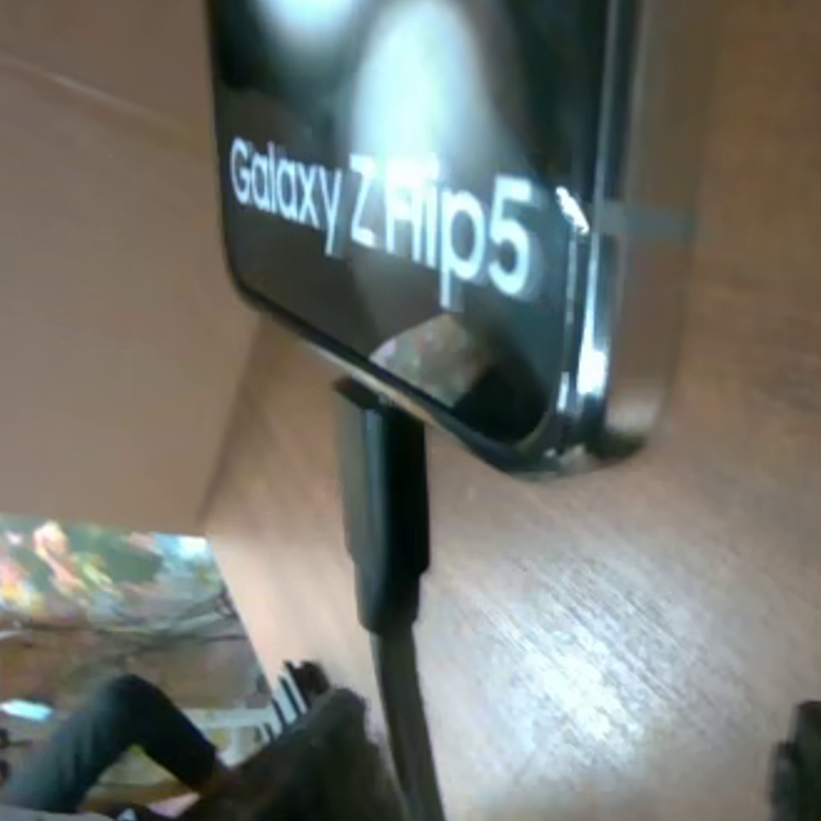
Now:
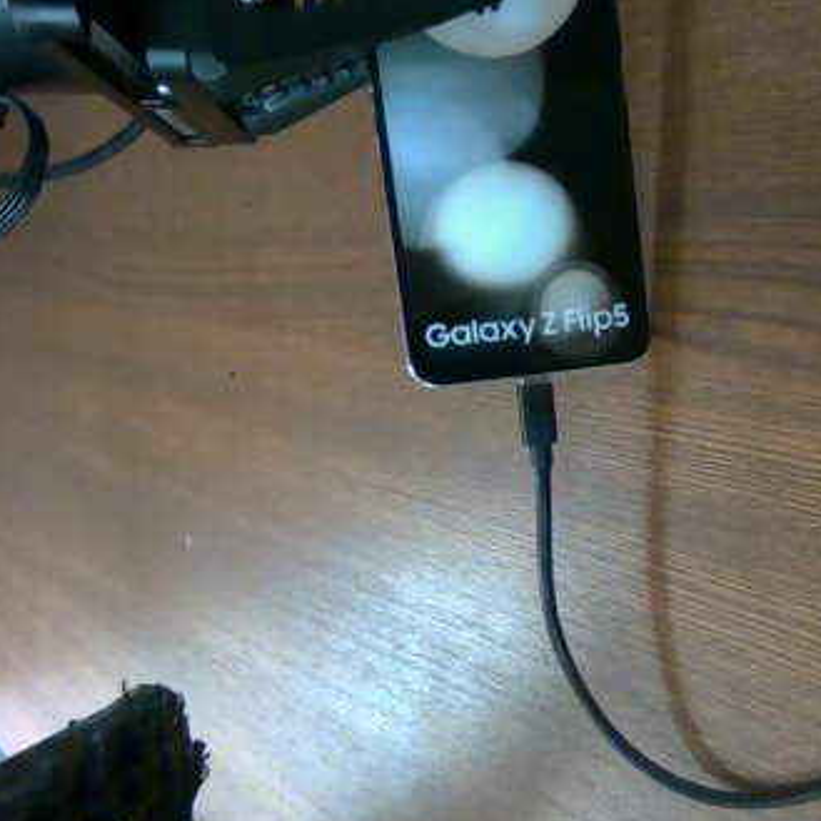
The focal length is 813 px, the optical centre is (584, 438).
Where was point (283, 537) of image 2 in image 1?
[565, 525]
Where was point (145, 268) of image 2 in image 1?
hidden
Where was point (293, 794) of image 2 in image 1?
[492, 755]
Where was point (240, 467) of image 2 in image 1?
hidden
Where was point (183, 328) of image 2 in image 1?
hidden
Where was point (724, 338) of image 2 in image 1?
out of view
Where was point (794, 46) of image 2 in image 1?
out of view
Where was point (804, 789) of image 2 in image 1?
out of view
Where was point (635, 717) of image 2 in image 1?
out of view
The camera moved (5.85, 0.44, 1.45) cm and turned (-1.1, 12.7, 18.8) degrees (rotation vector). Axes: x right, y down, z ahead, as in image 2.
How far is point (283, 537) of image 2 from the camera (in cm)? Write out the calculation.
Same point in image 1: (565, 525)
Lens distortion: small
Without the rotation = (565, 525) rotated by (1.1, -12.7, -18.8) degrees = (412, 543)
Shift in x = 412 - 283 = 129 px
Pixels from centre = 412 - 584 = -172 px
Depth = (focal length * move right - pixels from centre * move ahead) / shift = (813 * 5.85 - (-172) * 1.45) / 129 = (4756.05 - (-249.4)) / 129 = 5005.45 / 129 = 38.8 cm
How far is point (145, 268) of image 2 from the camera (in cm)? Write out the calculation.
Same point in image 1: hidden, so can't triangulate
Depth ≈ 45.1 cm
